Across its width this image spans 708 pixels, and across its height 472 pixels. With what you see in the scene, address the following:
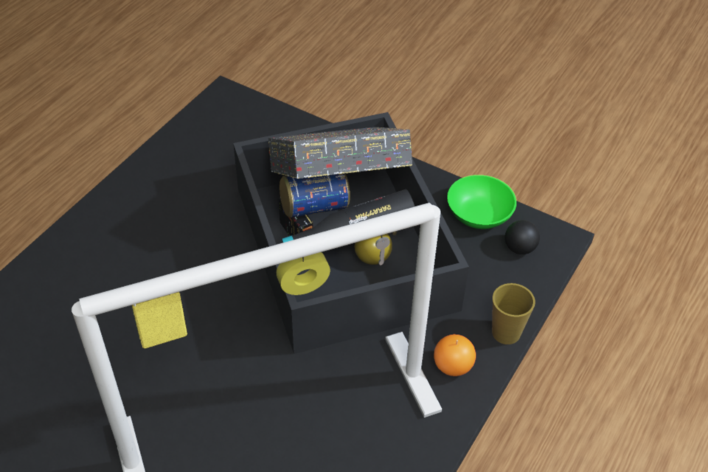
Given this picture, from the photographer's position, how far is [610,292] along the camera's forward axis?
280.5cm

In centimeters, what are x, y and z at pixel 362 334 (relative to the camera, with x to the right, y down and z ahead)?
(1.4, 16.5, 159.7)

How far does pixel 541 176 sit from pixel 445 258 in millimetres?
1586

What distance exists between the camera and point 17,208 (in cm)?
298.9

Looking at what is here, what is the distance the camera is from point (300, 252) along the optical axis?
3.948 feet

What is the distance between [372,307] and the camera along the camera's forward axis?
5.086 ft

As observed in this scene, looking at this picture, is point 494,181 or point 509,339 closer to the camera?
point 509,339

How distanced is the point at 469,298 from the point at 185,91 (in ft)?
6.544

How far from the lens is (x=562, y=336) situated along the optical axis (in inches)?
106.10

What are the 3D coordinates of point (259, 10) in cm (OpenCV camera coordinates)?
(-37.0, -88.0, 371.1)

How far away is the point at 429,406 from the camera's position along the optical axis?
4.919 feet

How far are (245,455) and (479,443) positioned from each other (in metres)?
1.144

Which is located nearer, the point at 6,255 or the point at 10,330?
the point at 10,330

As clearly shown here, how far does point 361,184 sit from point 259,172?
0.655 ft

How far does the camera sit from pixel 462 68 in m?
3.495

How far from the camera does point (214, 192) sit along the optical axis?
5.976 ft

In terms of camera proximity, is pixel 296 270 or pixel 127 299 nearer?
pixel 127 299
